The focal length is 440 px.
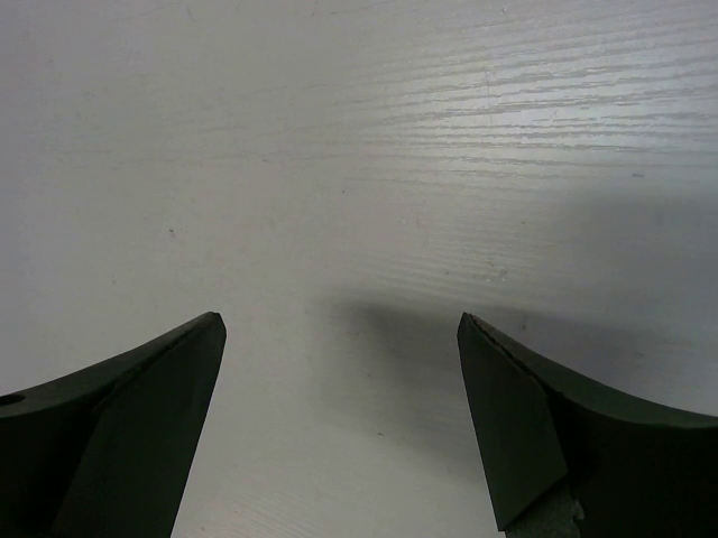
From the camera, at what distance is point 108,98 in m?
0.258

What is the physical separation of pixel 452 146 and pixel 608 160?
56 millimetres

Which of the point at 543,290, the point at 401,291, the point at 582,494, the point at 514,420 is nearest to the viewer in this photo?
the point at 582,494

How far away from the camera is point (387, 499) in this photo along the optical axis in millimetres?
224

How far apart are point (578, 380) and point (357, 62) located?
0.153 m

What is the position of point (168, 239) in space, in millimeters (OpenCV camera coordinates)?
(-112, -22, 258)

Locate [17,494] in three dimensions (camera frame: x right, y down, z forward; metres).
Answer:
(-0.049, 0.031, 0.062)

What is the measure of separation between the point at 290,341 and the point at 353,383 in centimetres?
4.1

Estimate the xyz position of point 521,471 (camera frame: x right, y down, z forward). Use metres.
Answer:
(0.035, 0.043, 0.095)

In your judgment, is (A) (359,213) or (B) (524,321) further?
(A) (359,213)

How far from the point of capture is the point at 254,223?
22.7 cm

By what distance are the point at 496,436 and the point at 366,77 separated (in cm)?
14.7

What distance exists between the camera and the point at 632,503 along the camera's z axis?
0.061 meters

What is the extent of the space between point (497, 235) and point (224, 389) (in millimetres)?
182

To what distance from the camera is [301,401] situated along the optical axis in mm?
237

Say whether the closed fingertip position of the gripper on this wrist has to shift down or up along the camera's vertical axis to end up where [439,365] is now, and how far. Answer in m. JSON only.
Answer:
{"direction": "down", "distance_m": 0.024}

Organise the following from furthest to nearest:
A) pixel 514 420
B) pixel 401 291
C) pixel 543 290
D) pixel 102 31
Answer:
pixel 102 31
pixel 401 291
pixel 543 290
pixel 514 420

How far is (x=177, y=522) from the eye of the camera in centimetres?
31.4

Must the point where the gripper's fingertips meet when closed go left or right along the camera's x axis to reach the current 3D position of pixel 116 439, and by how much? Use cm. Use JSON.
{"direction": "left", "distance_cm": 4.1}

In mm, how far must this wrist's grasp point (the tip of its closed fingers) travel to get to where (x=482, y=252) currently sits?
67

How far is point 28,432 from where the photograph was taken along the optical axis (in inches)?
2.44

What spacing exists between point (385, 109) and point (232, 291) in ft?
0.419

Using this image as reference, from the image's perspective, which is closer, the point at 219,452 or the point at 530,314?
the point at 530,314

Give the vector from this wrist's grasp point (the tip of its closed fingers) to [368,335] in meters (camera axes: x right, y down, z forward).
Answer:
(0.011, 0.012, 0.060)

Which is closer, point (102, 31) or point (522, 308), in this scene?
point (522, 308)

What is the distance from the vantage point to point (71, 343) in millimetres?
331

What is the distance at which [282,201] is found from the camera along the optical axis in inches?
8.50
